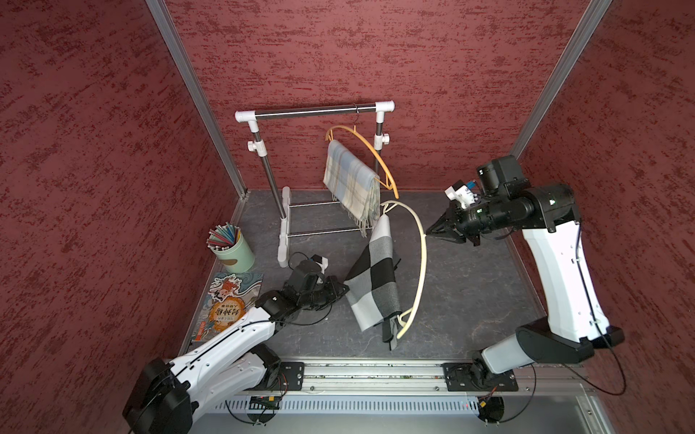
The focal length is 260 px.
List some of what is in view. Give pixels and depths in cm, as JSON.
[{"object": "blue plaid fringed scarf", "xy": [349, 181], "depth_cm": 92.0}, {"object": "white and steel clothes rack", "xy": [281, 199], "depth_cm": 115.3}]
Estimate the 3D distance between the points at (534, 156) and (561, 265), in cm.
76.5
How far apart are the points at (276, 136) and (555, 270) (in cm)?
98.7
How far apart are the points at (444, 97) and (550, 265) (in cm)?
70.5
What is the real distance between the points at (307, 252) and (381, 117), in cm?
57.1
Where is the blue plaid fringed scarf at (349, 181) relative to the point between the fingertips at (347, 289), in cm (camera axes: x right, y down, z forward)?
0.1, -34.6, 12.4
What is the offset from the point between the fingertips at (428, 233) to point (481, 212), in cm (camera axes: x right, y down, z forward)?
7.1, -4.9, -11.5
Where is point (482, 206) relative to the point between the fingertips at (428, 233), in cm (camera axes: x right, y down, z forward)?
7.6, -5.9, -11.1
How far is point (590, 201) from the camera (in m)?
0.76
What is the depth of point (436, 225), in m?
0.60
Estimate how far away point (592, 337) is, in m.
0.39
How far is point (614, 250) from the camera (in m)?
0.69
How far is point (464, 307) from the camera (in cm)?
89.1
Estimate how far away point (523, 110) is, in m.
0.96
